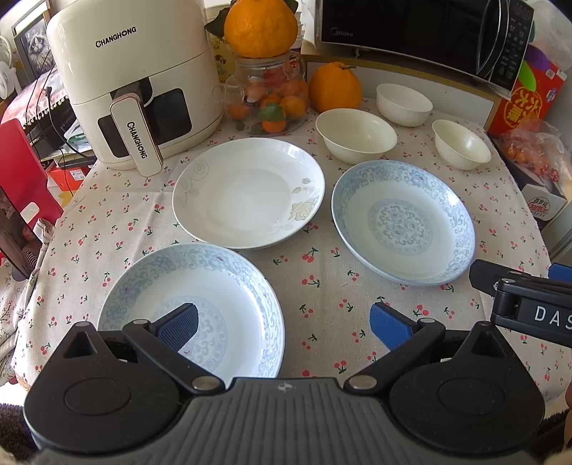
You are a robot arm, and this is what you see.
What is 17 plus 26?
43
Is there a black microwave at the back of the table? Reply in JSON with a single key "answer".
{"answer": "yes"}
depth of the point at (350, 62)
Use cm. No need to be exact. Number only.
45
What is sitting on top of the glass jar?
A big orange fruit
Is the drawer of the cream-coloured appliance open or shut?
Shut
